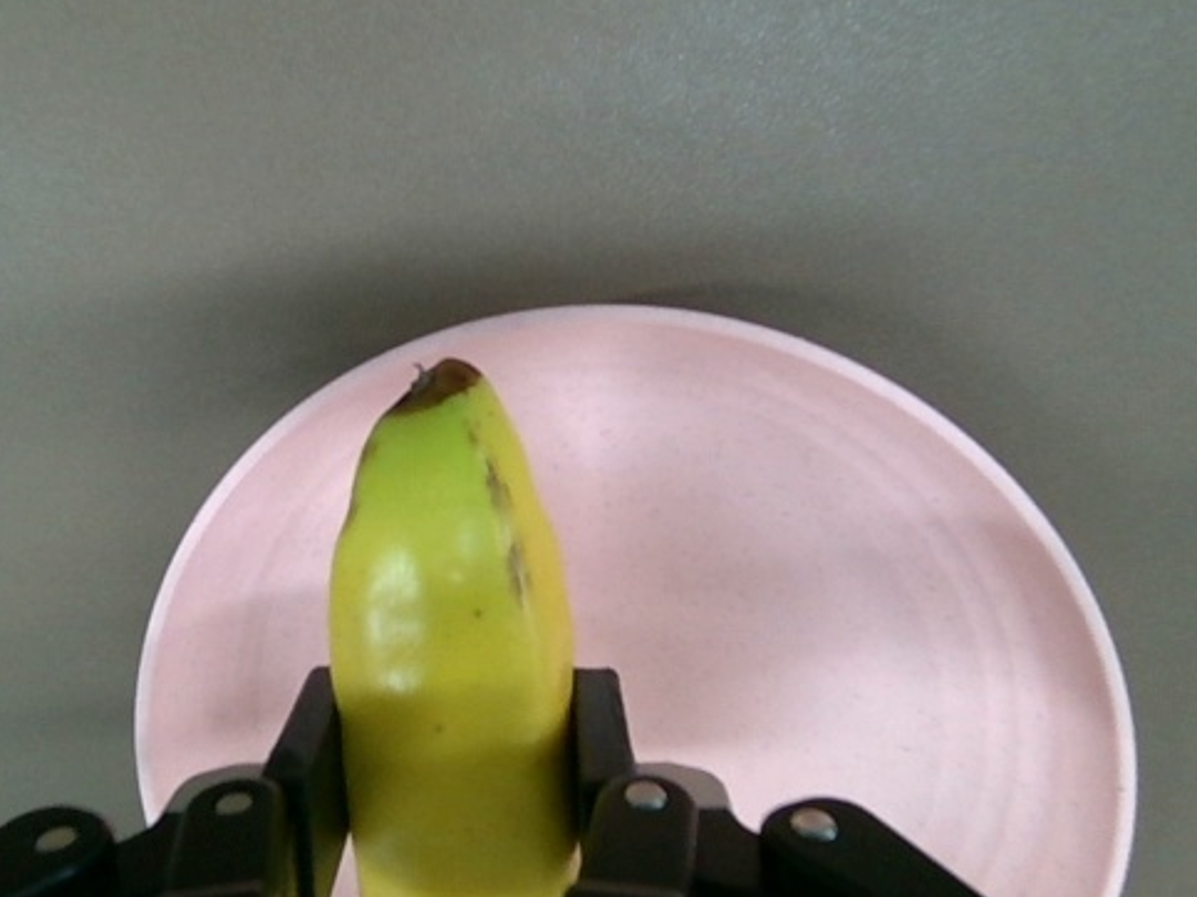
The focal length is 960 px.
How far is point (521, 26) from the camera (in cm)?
18.6
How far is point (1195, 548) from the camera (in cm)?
19.3
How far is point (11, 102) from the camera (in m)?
0.20
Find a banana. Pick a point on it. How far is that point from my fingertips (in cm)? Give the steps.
Where the fingertips would meet: pixel (463, 719), depth ≈ 16.4 cm
Banana: pixel (449, 638), depth ≈ 13.3 cm
Ahead = object depth - fingertip depth = 13.3 - 16.4 = -3.1 cm
Right of the fingertips ≈ 0.0 cm
Down from the fingertips ≈ -2.3 cm
Distance = √(ahead² + right² + down²) = √((-3.1)² + 0.0² + (-2.3)²) = 3.9 cm
